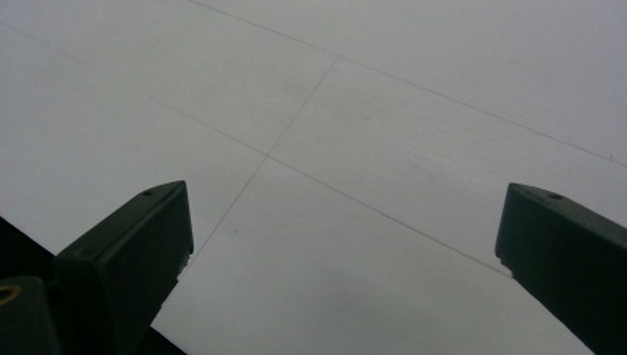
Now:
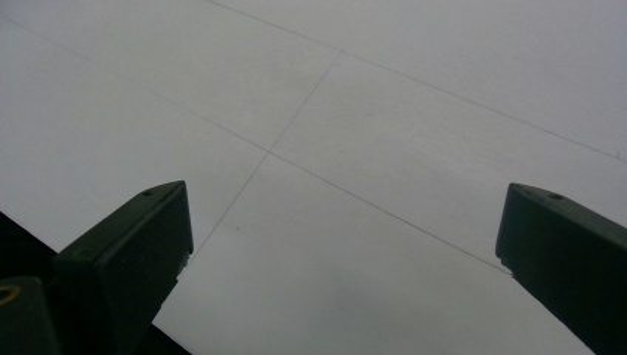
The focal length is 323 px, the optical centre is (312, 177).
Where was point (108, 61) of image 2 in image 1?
[108, 66]
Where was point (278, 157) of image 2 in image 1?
[277, 160]
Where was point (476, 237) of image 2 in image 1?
[473, 238]
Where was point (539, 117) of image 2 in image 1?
[533, 120]
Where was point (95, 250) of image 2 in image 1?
on the gripper
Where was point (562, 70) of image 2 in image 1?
[556, 73]
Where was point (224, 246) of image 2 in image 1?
[222, 249]
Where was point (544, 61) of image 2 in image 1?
[538, 65]
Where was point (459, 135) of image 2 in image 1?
[455, 138]
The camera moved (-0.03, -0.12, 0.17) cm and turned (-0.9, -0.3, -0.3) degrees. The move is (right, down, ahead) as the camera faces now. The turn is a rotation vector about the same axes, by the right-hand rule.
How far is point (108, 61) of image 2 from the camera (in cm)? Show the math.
Match in image 1: (108, 66)
Lens distortion: small
Corrected for the turn = (108, 66) rotated by (0.9, 0.3, 0.3) degrees = (110, 60)
Disparity in x = 110 − 108 = 2 px, too small to triangulate
Estimated depth ≈ 23.4 cm
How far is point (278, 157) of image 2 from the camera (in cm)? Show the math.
Match in image 1: (277, 160)
Lens distortion: small
Corrected for the turn = (277, 160) rotated by (0.9, 0.3, 0.3) degrees = (279, 155)
Disparity in y = 155 − 157 = -2 px, too small to triangulate
Estimated depth ≈ 19.5 cm
